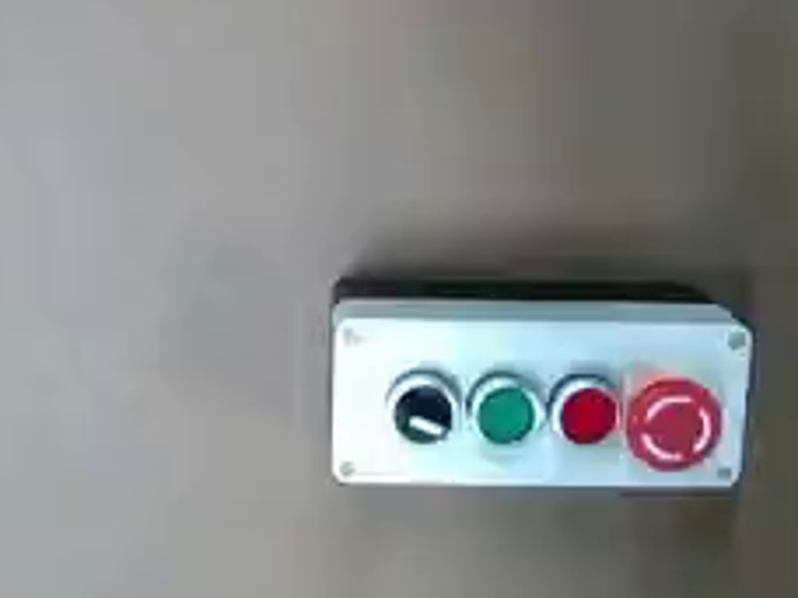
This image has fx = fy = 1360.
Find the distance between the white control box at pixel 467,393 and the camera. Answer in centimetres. Approximately 55.5 cm
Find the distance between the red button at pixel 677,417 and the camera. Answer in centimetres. Approximately 54.2 cm
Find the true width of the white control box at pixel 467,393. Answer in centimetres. Approximately 7.5 cm
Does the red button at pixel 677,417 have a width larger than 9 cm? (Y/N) N
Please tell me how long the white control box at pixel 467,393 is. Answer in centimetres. Approximately 16.9 cm
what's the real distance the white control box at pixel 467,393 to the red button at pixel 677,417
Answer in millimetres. Approximately 84 mm
